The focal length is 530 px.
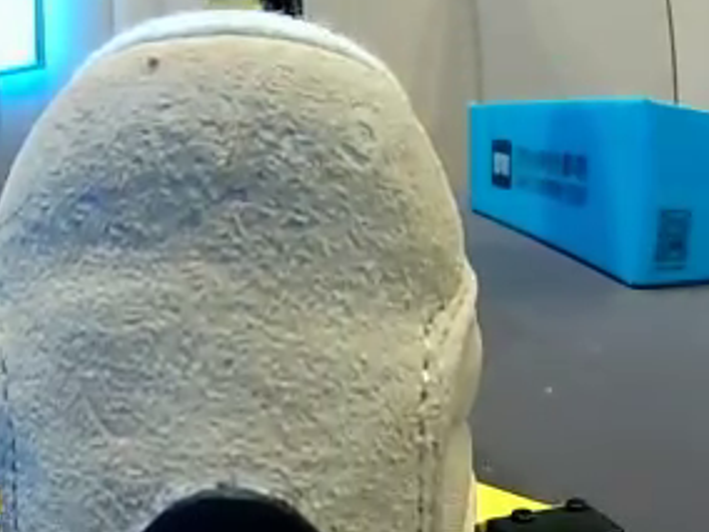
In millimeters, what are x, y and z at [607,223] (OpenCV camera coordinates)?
(212, -36, 399)

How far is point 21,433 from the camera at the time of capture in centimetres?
5.7

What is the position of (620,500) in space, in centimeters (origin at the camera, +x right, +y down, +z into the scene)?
(9.4, 7.6, 14.9)

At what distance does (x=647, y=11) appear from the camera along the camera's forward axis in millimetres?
1643

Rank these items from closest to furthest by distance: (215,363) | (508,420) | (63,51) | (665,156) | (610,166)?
1. (215,363)
2. (508,420)
3. (665,156)
4. (610,166)
5. (63,51)

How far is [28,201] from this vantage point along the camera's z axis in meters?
0.062

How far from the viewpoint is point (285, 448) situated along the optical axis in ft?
0.194

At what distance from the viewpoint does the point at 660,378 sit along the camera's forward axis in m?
0.231

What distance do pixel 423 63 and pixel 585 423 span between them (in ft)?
5.584

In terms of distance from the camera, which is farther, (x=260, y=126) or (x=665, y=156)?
(x=665, y=156)

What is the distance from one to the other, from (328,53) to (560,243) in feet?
1.492

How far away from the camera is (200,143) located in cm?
6.1

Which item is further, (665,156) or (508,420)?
(665,156)

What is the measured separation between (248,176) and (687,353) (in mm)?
291

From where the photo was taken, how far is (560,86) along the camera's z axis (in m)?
1.797

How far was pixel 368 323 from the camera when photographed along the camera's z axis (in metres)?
0.066

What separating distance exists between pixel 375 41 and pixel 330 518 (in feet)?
5.707

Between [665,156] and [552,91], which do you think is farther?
[552,91]

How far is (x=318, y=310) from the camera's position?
6.4cm

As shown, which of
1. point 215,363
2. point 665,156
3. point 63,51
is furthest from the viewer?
point 63,51

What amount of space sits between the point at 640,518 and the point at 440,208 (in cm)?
13.7

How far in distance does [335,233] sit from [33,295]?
4.1cm

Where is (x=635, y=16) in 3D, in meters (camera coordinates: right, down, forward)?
(1.132, -0.942, 1.659)
